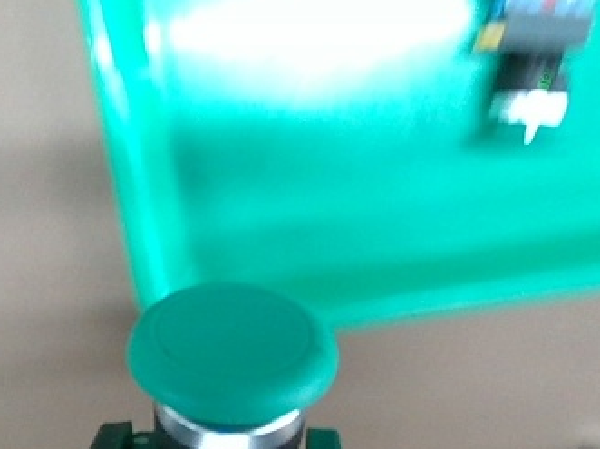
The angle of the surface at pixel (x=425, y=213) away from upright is 89 deg.
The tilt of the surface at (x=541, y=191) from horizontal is 0 deg.
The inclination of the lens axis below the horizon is 78 deg.
